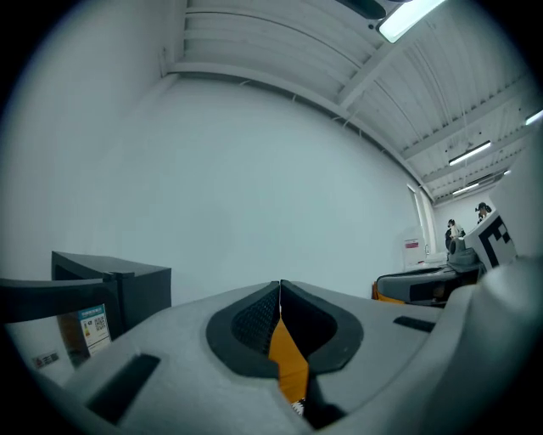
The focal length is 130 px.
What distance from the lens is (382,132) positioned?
4.978ft

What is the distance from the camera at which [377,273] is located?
0.95 metres

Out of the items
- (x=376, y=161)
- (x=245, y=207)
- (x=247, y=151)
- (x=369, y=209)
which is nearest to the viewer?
(x=245, y=207)

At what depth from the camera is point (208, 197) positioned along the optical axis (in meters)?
0.62

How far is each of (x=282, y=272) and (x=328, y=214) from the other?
1.700 ft

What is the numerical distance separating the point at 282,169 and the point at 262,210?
13.07 inches

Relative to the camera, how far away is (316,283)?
71.9cm

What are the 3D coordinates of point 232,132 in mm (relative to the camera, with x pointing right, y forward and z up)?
(-295, 778, 603)

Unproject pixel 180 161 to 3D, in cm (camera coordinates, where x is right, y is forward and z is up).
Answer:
(-54.6, 60.7, 33.0)

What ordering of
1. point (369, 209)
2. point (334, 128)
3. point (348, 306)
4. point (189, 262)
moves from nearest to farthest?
point (348, 306), point (189, 262), point (369, 209), point (334, 128)

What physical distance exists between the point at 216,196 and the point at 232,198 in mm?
86

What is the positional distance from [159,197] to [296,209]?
30.83 inches

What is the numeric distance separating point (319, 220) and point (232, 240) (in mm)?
563

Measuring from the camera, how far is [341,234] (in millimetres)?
884

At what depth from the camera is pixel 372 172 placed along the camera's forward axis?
4.447 feet

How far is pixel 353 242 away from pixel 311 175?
2.022 feet

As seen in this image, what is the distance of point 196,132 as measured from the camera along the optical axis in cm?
68.2

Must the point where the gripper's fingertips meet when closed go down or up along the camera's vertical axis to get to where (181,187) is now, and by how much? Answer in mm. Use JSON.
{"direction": "up", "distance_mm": 217}

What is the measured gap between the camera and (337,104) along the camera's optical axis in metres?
1.13

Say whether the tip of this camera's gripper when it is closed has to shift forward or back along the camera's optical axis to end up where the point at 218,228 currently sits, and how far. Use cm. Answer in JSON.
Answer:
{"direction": "forward", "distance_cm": 49.8}

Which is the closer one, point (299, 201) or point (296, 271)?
point (296, 271)

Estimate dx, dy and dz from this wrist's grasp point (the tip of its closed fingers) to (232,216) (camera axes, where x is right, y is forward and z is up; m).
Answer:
(-0.231, 0.536, 0.064)

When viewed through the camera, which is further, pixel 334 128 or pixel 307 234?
pixel 334 128

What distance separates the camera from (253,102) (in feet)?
3.08

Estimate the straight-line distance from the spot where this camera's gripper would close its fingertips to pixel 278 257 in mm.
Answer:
592

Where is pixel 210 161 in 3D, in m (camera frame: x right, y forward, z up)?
(-0.377, 0.673, 0.331)

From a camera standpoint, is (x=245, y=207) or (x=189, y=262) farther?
(x=245, y=207)
